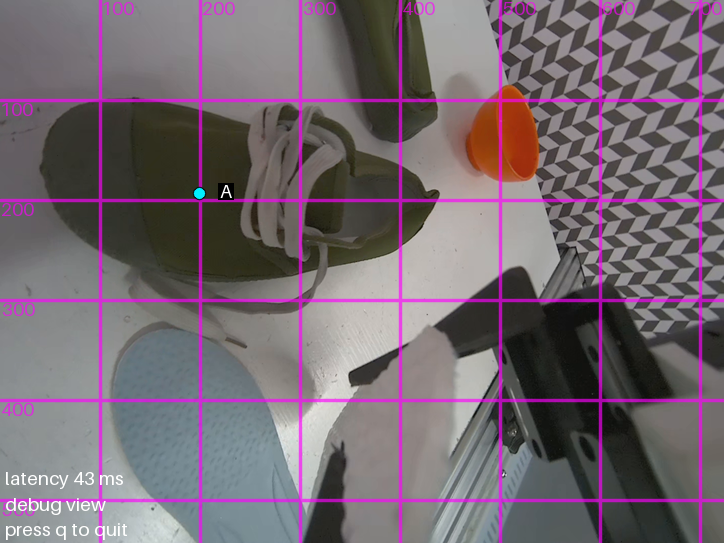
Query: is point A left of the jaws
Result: yes
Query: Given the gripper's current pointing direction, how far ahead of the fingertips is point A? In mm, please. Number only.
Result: 111
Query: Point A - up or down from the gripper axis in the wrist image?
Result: up
